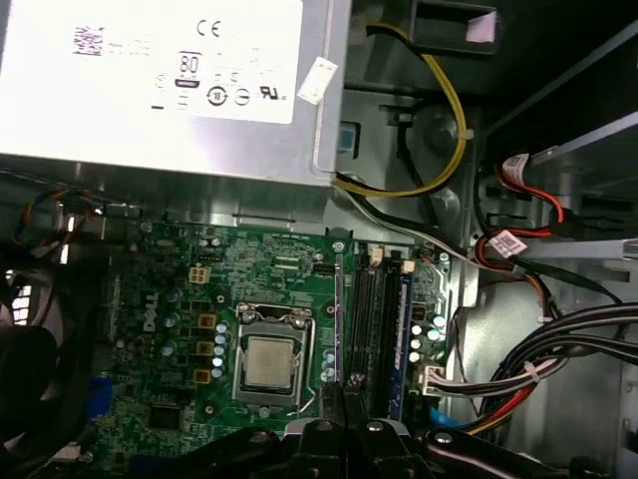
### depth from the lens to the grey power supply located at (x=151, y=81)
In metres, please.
approx. 0.129 metres

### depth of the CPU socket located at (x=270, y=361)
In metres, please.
approx. 0.262 metres

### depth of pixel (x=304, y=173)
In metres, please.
approx. 0.130 metres

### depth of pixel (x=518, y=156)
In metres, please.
approx. 0.216 metres

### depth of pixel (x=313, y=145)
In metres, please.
approx. 0.130 metres

